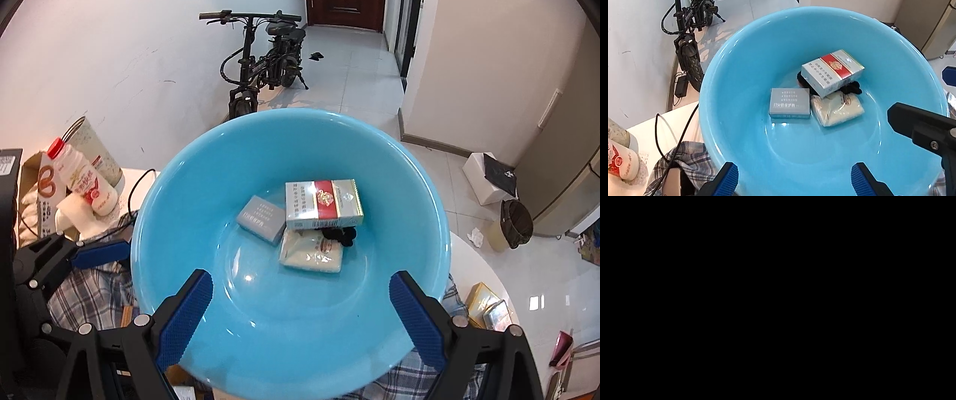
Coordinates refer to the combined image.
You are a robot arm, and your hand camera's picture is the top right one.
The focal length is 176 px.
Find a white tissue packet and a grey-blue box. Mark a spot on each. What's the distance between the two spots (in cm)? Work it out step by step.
White tissue packet: pixel (836, 109), depth ≈ 26.4 cm
Grey-blue box: pixel (790, 103), depth ≈ 27.0 cm
Difference across the image ≈ 7.2 cm
Depth difference = 27.0 - 26.4 = 0.6 cm
Distance = sqrt(difference across the image^2 + depth difference^2) = sqrt(7.2^2 + 0.6^2) = 7.2 cm
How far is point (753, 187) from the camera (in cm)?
12.5
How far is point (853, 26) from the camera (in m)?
0.25
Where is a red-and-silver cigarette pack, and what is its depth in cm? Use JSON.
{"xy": [832, 71], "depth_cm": 24.8}
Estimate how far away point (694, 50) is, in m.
0.91
